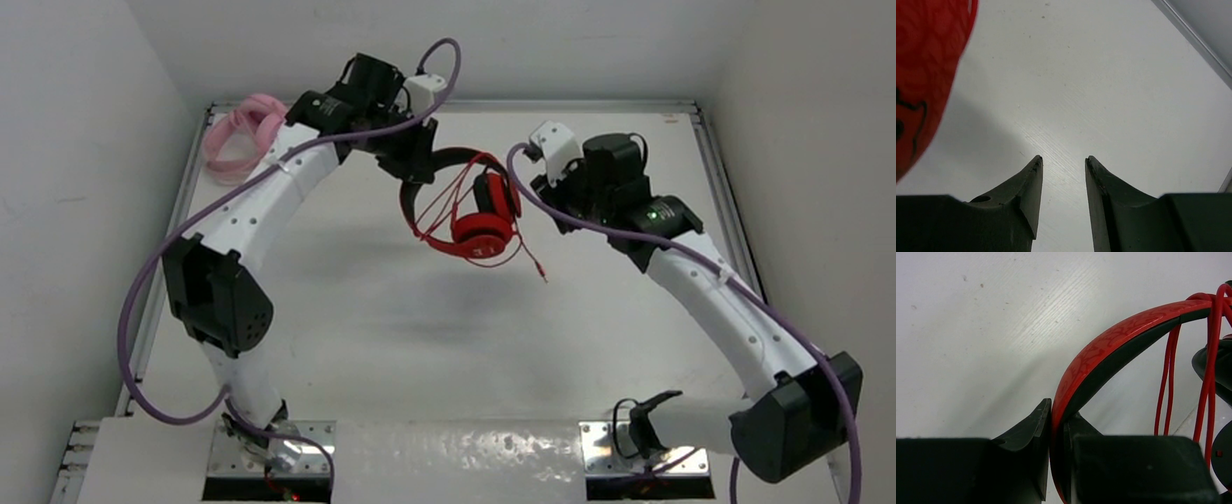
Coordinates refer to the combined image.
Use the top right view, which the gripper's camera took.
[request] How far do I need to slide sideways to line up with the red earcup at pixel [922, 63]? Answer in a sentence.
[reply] Laterally, the red earcup at pixel [922, 63] lies away from the gripper tips by 3.9 centimeters left.
